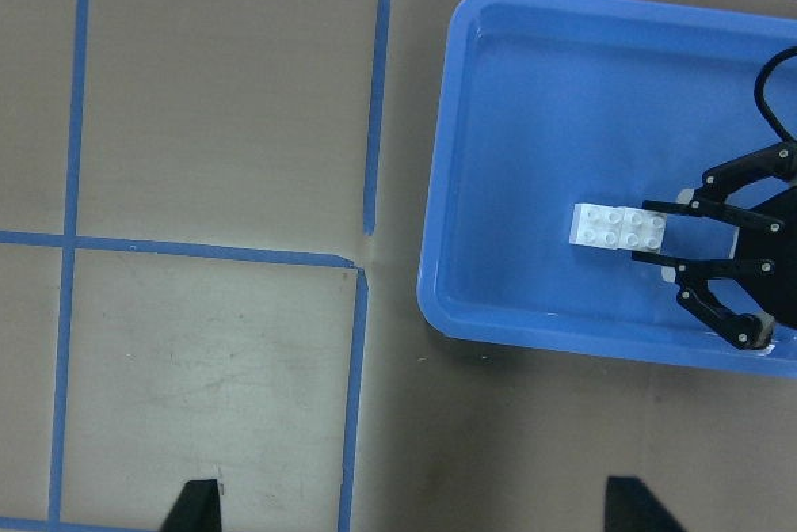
Query: I want to know how far the blue tray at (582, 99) is from the camera. Report lengths in mm. Digits only.
Result: 498
Query: In the wrist camera, up or down from the end effector centerline, how far is the blue tray in mm?
Result: up by 144
Query: What is the lateral distance, with direction, from the gripper tips to the blue tray in mm?
Result: right by 155
